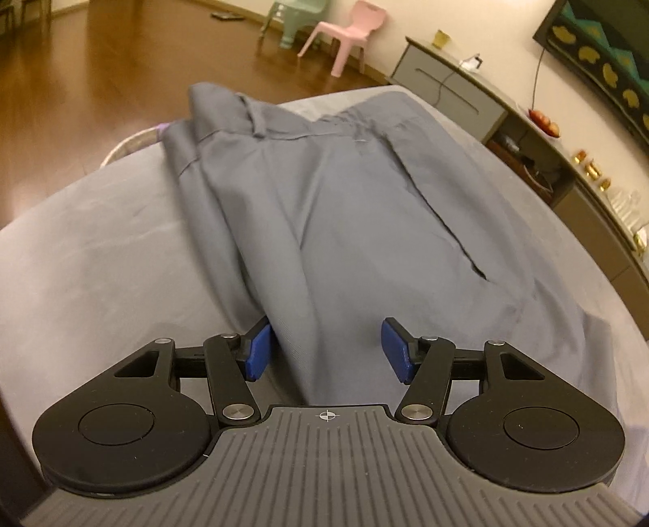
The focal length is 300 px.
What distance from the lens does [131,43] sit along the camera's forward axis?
1.275 m

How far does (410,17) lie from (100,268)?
2090 mm

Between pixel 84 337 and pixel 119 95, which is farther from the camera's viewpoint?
pixel 119 95

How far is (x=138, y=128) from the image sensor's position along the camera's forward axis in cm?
90.0

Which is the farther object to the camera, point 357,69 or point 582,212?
point 357,69

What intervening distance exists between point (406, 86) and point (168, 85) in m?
1.223

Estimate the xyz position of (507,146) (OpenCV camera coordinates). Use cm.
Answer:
(94.3, -59.9, 135.9)

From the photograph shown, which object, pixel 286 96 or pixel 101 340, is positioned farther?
pixel 286 96

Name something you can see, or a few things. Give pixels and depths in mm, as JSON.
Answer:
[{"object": "white basket", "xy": [130, 142], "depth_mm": 431}, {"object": "low cabinet", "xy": [506, 109], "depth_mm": 1182}, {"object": "grey-covered table", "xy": [89, 259], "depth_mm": 147}]

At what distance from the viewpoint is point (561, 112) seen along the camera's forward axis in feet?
3.946

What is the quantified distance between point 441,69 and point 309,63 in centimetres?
85.5

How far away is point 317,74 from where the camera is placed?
1585 millimetres

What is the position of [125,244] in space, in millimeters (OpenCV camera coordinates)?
(-132, -9, 162)

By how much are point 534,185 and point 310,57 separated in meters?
1.606

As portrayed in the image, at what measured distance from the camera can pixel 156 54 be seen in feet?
4.106

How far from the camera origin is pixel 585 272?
1.395 ft

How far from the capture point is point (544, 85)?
1185 millimetres

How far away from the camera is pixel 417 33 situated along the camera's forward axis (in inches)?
57.81
